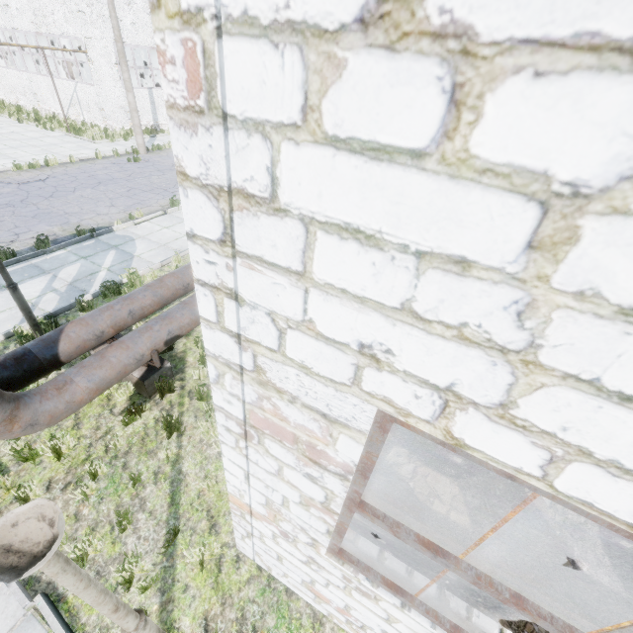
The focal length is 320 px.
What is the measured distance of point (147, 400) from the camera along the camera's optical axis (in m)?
5.88

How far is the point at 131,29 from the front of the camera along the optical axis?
69.3ft

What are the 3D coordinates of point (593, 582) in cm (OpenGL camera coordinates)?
(351, -336, -400)

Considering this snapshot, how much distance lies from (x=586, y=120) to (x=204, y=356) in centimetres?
650

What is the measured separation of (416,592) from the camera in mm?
2582

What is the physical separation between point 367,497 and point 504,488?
135 inches

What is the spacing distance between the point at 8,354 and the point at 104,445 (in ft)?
6.48

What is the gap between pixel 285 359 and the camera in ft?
5.37

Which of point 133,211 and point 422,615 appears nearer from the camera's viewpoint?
point 422,615

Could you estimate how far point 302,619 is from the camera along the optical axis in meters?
3.76

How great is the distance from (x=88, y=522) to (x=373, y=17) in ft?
19.5

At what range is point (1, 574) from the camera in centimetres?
141

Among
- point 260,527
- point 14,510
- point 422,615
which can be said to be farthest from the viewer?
point 260,527

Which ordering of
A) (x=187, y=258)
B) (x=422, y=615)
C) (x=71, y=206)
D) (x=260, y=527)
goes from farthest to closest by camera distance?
(x=71, y=206), (x=187, y=258), (x=260, y=527), (x=422, y=615)

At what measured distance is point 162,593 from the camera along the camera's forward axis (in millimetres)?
3811

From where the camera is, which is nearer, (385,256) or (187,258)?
(385,256)

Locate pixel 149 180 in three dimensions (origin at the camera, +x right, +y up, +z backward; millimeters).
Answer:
(-8219, 6707, -15609)

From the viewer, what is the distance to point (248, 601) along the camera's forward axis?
383 cm

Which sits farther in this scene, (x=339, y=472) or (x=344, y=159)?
(x=339, y=472)

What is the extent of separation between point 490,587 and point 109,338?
6.46 m

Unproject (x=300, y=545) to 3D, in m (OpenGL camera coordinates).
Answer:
(-0.15, -2.15, -2.97)

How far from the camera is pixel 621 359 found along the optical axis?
0.89 metres

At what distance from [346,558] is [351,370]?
2235 millimetres
